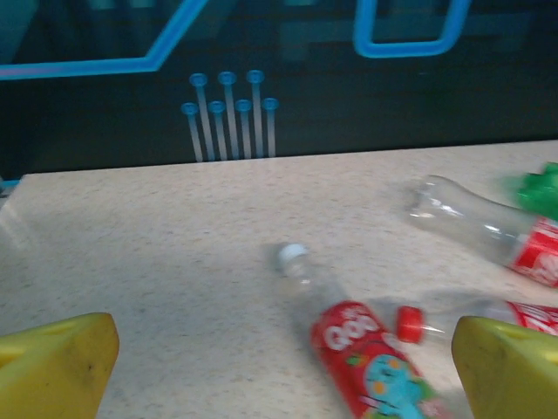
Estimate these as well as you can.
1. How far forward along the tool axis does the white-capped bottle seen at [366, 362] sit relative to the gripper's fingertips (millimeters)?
98 millimeters
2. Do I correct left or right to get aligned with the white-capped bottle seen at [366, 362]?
right
